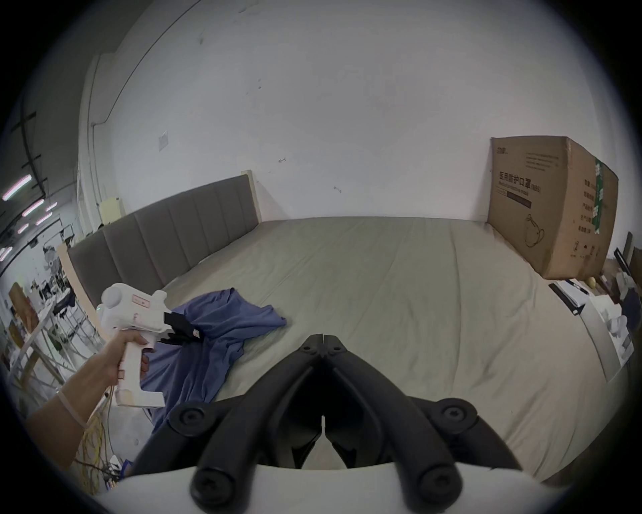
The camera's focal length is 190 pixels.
Of point 430,129 and point 277,190, the more remote from the camera is point 277,190.
Measured from the camera, point 187,186 is 143.7 centimeters away.
Looking at point 222,165 and point 218,202, the camera sits closer to point 218,202.
The distance from the camera to point 175,158 is 132.5 centimeters.
The distance from the camera to point 351,185 comes out to 103.0 centimeters.
Taking depth into account, point 277,190 and point 218,202 are 41.2 centimeters apart.
